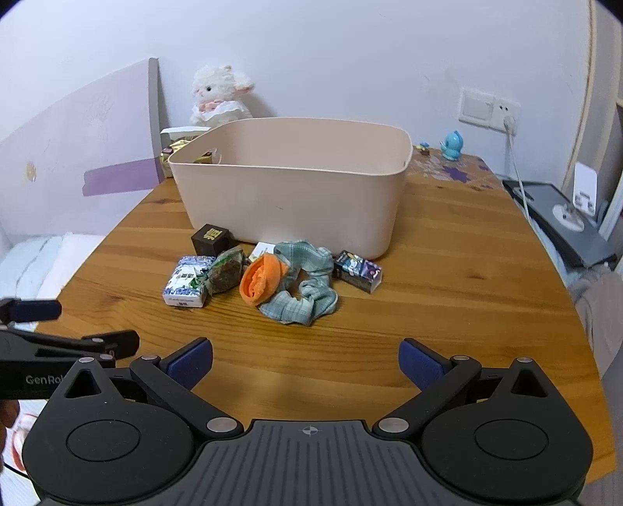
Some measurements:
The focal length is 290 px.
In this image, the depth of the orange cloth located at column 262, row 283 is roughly twenty-six centimetres.
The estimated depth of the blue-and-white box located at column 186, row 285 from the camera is twenty-nine centimetres.
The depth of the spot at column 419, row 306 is twenty-nine centimetres.
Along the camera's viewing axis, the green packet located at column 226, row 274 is thirty centimetres out.
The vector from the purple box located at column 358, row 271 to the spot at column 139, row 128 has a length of seventy-two centimetres.
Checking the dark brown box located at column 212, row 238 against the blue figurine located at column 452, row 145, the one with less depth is the dark brown box.
